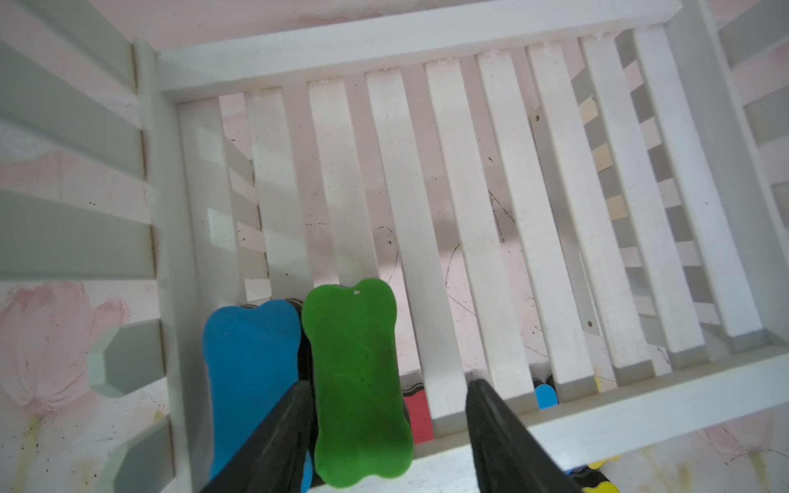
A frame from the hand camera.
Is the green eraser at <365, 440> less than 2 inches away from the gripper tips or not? yes
